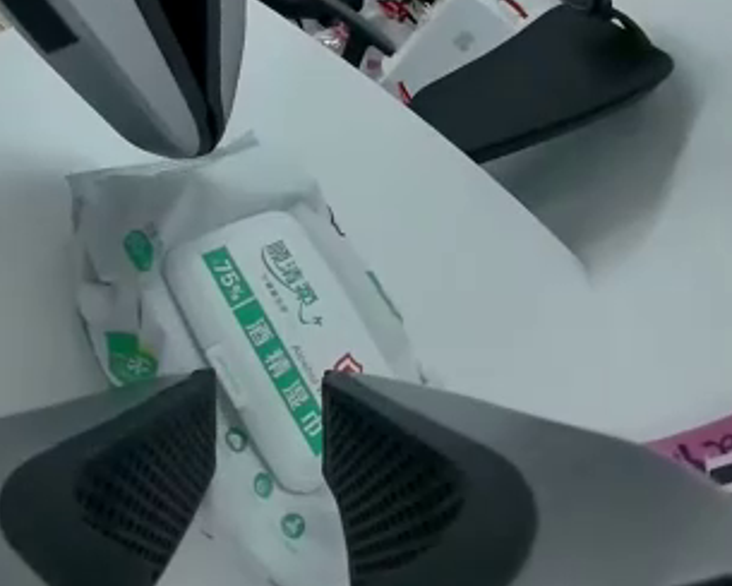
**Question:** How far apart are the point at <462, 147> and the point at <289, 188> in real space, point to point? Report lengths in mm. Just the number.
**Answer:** 477

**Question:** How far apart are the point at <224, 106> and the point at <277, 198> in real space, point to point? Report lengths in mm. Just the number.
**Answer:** 56

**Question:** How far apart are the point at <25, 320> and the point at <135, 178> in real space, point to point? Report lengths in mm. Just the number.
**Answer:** 75

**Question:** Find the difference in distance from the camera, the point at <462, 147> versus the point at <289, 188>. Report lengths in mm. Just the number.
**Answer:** 398

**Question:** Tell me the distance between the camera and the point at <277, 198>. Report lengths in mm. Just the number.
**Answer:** 157

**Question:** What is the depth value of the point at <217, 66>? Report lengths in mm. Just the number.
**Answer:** 95

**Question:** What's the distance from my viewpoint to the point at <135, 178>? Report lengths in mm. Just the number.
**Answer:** 117

